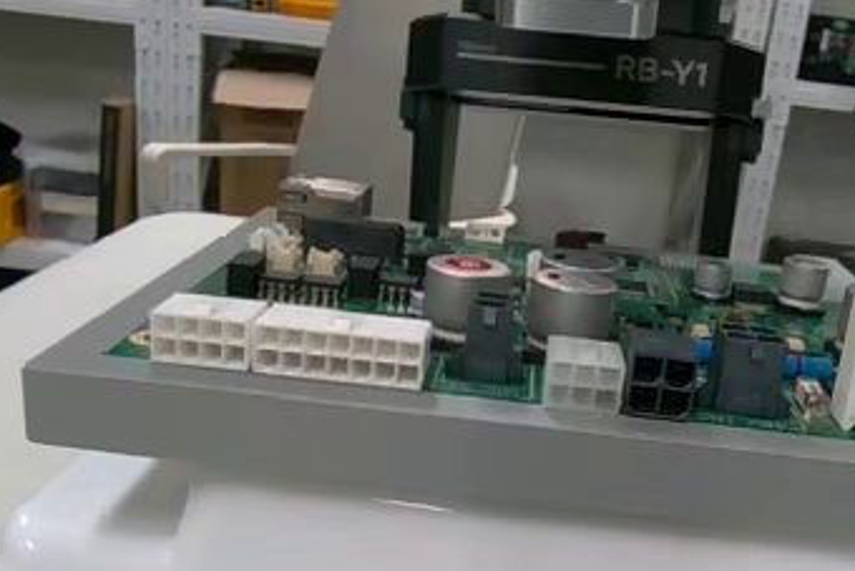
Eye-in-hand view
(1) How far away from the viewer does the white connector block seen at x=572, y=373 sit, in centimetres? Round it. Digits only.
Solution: 18
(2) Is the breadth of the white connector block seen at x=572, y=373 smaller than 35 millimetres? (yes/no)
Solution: yes
